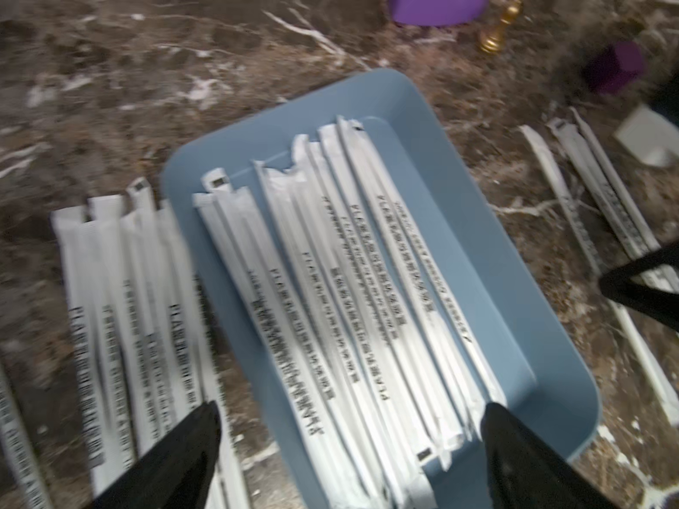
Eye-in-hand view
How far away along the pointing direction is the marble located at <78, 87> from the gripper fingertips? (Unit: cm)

Still 18.9 cm.

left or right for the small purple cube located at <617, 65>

Going by the photo, right.

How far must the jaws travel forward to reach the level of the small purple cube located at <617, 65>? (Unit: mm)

Approx. 250 mm.

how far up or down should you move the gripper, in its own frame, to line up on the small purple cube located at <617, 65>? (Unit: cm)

Shift 11.1 cm up.

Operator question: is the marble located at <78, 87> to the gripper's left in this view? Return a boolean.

true

